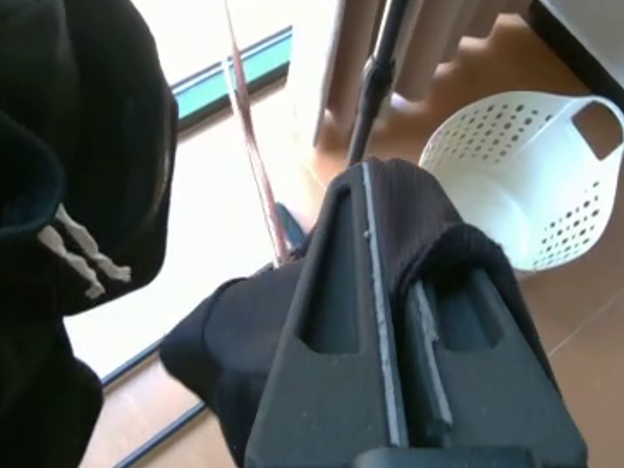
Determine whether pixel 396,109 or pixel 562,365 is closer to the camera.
Looking at pixel 396,109 and pixel 562,365, the camera sits closer to pixel 562,365.
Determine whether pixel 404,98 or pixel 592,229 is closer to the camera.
Looking at pixel 404,98 and pixel 592,229, the camera sits closer to pixel 592,229.
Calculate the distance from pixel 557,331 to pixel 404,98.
The distance of pixel 557,331 from pixel 404,98 is about 2.2 ft.
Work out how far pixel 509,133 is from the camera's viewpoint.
Along the camera's viewing axis, pixel 509,133 is 3.9 ft out.
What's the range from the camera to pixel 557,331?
From the lens, pixel 557,331 is about 4.2 ft away.
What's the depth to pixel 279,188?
From the lens, pixel 279,188 is about 4.5 ft away.
